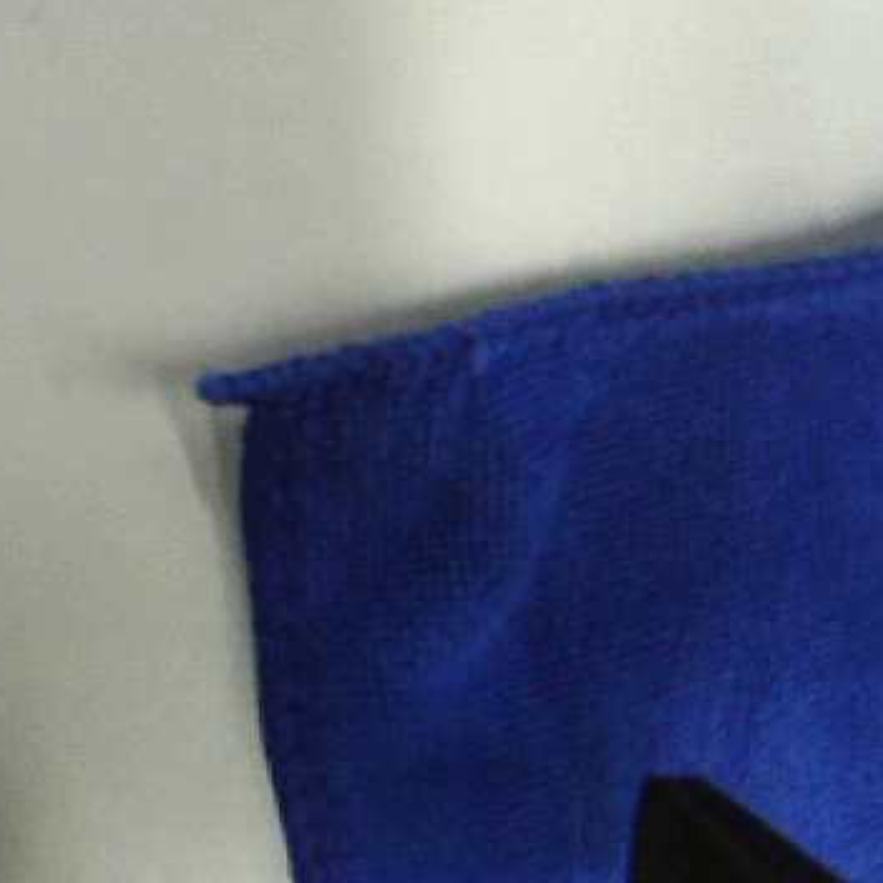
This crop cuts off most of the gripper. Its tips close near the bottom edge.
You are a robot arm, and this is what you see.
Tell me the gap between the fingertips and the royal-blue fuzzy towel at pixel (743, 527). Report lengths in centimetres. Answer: 6.0 cm
